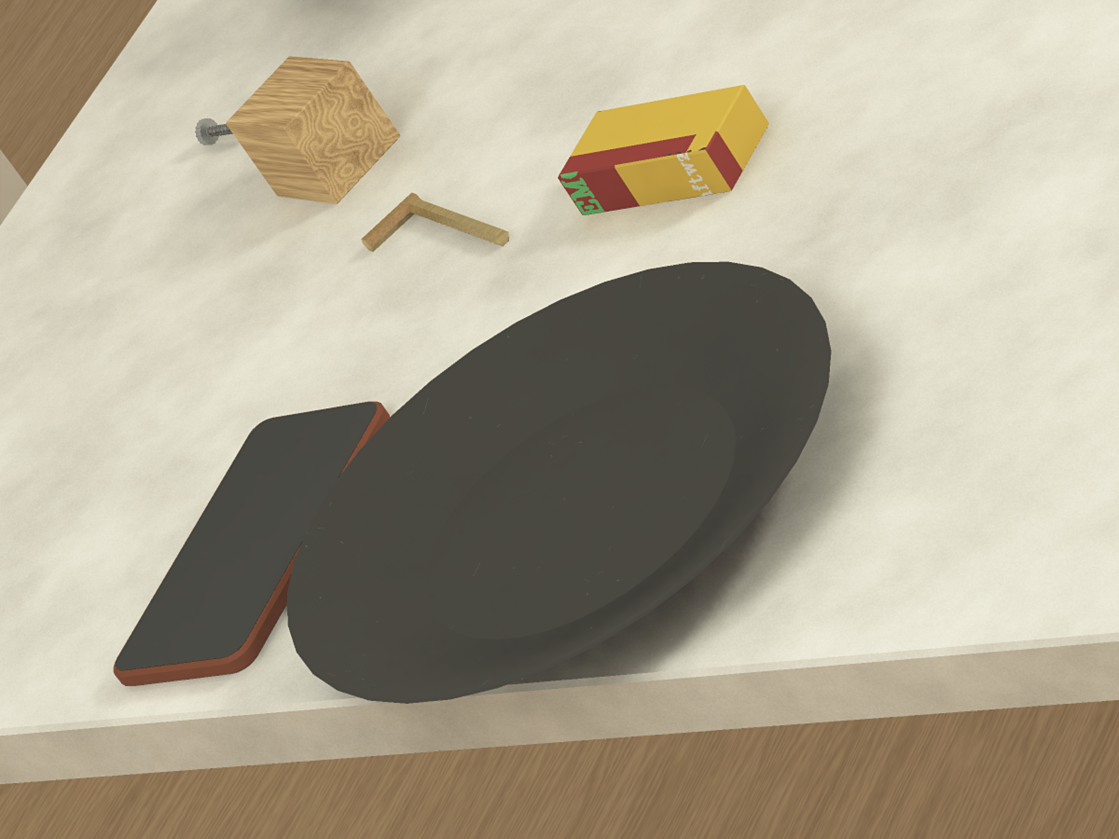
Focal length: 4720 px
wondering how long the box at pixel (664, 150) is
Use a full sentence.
The span of the box at pixel (664, 150) along its longest direction is 0.08 metres.
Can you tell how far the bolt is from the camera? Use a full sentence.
The estimated depth of the bolt from the camera is 2.10 metres.
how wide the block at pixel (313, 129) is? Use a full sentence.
The real-world width of the block at pixel (313, 129) is close to 0.06 metres.
